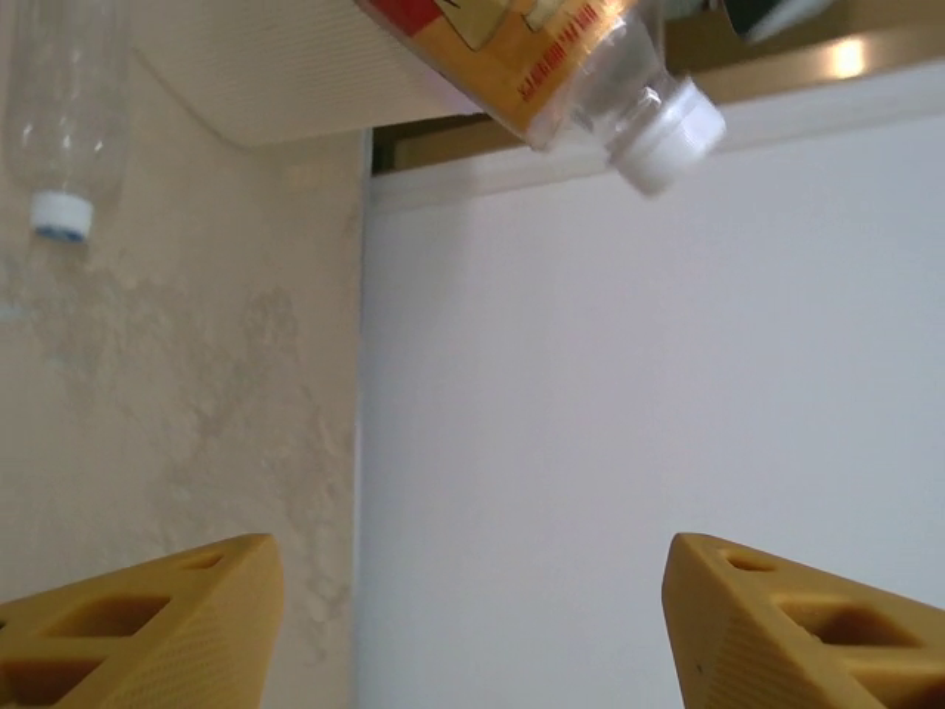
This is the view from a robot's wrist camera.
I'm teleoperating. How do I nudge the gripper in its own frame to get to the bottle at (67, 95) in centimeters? Looks like 24.5cm left, 5.4cm up and 30.5cm forward.
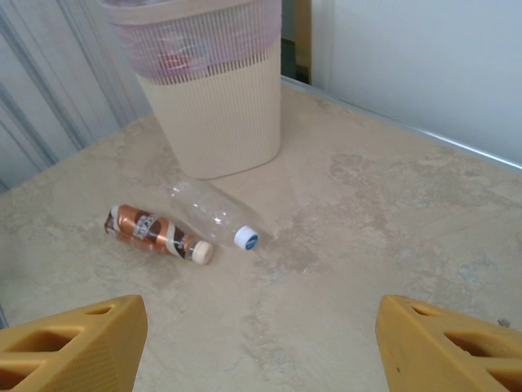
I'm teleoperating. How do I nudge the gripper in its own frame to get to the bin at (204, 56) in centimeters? Looks like 7.8cm left, 4.4cm up and 38.8cm forward.
